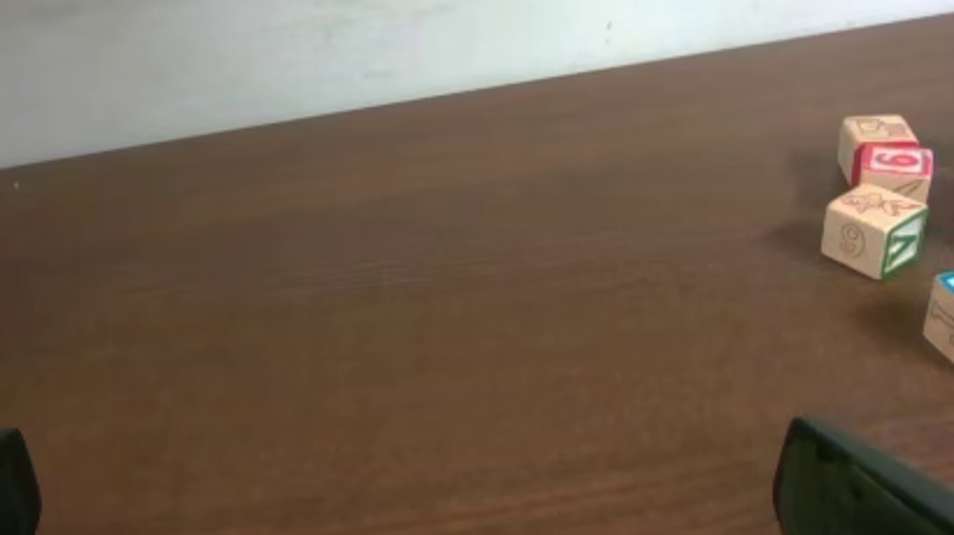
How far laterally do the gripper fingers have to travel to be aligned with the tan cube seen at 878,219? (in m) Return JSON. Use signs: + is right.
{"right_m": 0.216}
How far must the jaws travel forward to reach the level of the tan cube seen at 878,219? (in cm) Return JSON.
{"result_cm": 23.8}
